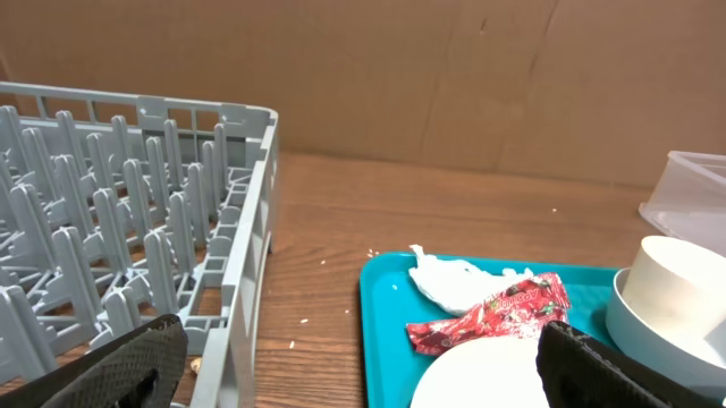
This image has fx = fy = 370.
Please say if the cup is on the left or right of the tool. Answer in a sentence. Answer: From the hand's current position, the cup is to the right.
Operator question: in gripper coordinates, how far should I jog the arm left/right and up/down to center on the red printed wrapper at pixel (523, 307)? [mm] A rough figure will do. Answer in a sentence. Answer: To line the gripper up with the red printed wrapper at pixel (523, 307) in its own frame, it should move 134 millimeters to the right and 141 millimeters down.
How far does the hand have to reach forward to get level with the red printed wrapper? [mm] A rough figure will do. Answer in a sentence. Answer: In the gripper's forward direction, the gap from the tips to the red printed wrapper measures 168 millimeters.
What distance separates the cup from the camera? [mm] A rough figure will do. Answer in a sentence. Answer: The camera is separated from the cup by 286 millimeters.
